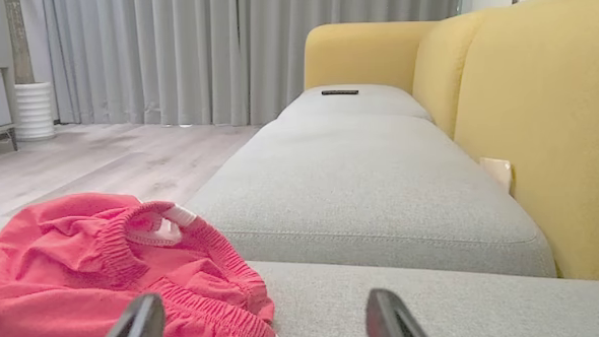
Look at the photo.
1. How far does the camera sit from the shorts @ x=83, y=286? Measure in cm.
27.9 centimetres
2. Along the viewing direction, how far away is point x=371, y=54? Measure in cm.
294.3 centimetres
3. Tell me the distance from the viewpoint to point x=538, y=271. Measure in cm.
68.1 centimetres
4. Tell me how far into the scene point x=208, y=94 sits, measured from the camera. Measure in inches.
157.7 inches
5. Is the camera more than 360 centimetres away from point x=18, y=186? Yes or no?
no
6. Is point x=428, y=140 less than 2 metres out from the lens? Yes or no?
yes
